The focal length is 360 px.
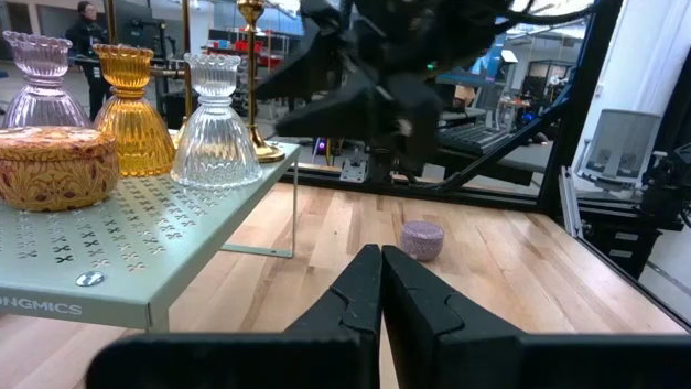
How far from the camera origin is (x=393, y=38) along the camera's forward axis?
234 millimetres

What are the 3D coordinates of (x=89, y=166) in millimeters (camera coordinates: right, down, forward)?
(-162, -17, 226)

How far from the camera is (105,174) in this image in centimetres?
23.6

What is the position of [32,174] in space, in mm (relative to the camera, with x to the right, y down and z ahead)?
(-184, -12, 209)

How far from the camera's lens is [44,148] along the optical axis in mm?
209

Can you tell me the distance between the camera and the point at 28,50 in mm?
283

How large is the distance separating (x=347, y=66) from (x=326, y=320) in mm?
227

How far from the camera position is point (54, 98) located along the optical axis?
0.293m

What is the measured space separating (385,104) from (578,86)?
589 mm

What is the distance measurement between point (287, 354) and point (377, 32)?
23.8 centimetres

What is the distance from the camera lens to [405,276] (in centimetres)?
8.2

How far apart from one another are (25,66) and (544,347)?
1.284 feet

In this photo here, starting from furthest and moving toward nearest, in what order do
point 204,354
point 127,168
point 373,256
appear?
1. point 127,168
2. point 373,256
3. point 204,354

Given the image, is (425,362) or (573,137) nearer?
(425,362)

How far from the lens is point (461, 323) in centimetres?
6.1

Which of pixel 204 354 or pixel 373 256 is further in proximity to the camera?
pixel 373 256

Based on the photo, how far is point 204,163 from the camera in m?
0.296
